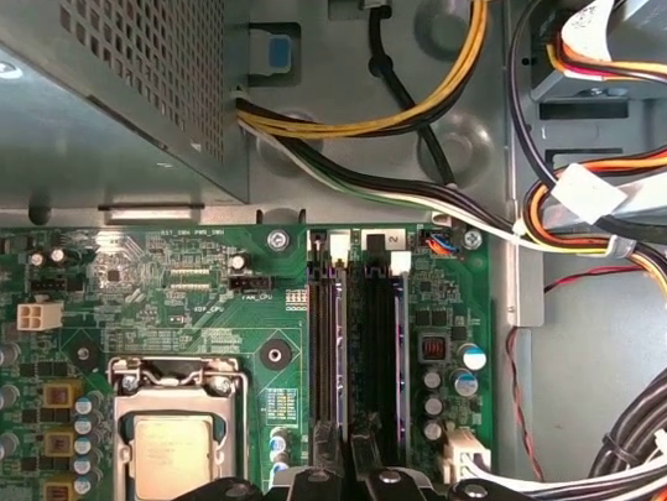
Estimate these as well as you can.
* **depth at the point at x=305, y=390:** 179 millimeters
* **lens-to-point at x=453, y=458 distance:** 161 millimeters
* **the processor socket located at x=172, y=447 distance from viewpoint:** 178 millimeters
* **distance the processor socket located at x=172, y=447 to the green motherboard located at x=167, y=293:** 57 millimeters
